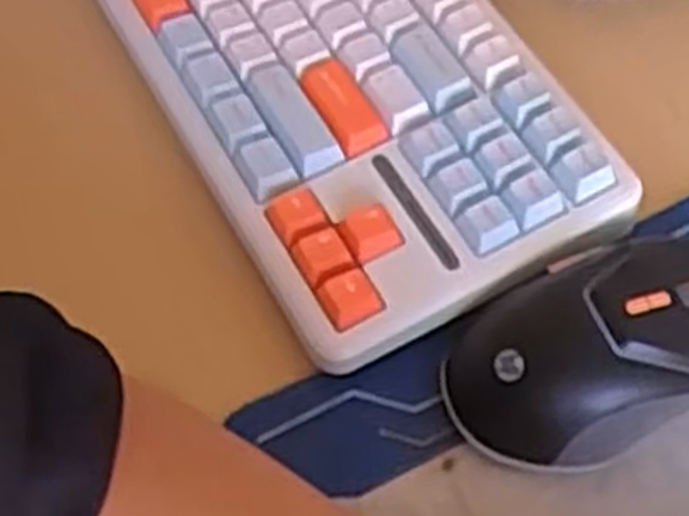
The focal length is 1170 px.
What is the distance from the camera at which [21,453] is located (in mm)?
304

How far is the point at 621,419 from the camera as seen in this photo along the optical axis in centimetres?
38.7

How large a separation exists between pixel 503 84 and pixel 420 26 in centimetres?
4.3

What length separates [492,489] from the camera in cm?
39.6

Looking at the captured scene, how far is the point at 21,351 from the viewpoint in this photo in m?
0.324

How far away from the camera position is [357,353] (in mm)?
404

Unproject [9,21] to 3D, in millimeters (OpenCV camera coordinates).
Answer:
(-244, -173, 845)

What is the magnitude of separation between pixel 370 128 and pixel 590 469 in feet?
0.477

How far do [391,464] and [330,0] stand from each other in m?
0.188

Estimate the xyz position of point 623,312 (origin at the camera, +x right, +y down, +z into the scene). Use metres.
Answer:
(0.092, 0.018, 0.387)

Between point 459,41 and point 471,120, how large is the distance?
0.039 meters

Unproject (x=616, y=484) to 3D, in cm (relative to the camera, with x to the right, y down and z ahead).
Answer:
(9.1, 7.5, 39.6)

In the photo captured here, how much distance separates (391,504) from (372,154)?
0.129 meters

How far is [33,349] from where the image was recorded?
0.327 metres

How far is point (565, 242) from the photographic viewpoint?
1.373ft

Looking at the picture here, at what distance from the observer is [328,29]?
465 millimetres

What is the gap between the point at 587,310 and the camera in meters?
0.390
